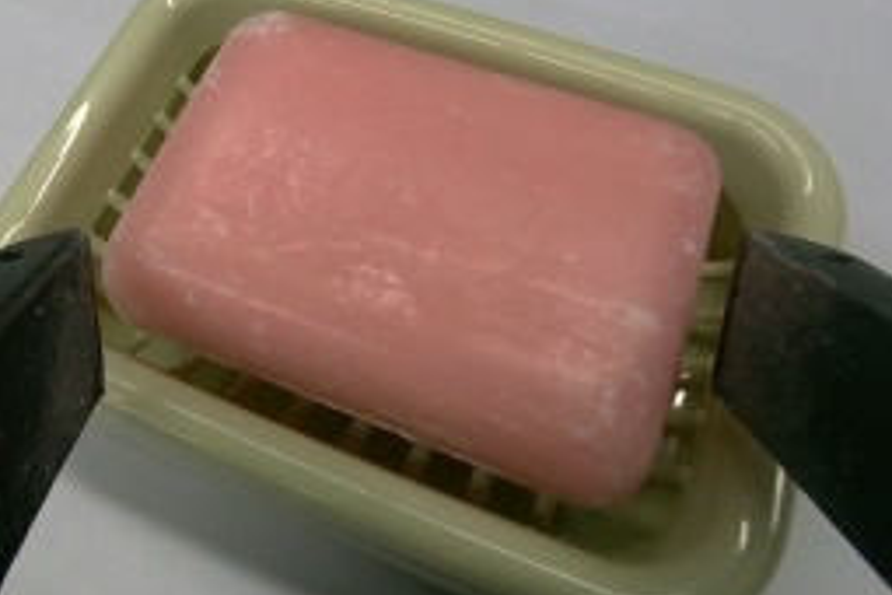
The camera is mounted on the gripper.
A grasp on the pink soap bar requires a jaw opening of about 2.1 inches.
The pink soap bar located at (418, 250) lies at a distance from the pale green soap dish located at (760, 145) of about 2.4 inches.
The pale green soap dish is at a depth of 4.7 inches.
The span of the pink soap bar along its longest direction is 3.0 inches.
